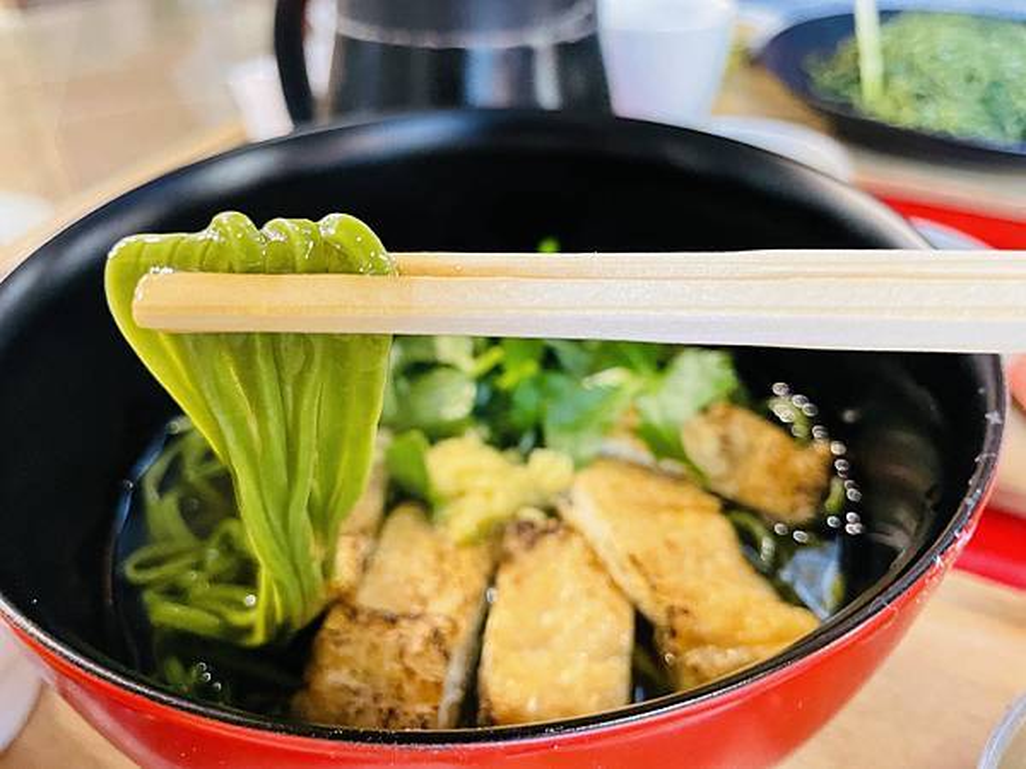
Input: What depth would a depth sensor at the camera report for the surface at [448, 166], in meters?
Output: around 0.338 m
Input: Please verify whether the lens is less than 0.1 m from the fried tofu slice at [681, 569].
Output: nope
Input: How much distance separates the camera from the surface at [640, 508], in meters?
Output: around 0.300 m
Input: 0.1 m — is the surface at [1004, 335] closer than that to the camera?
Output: nope
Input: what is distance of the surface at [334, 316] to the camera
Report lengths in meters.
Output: around 0.237 m
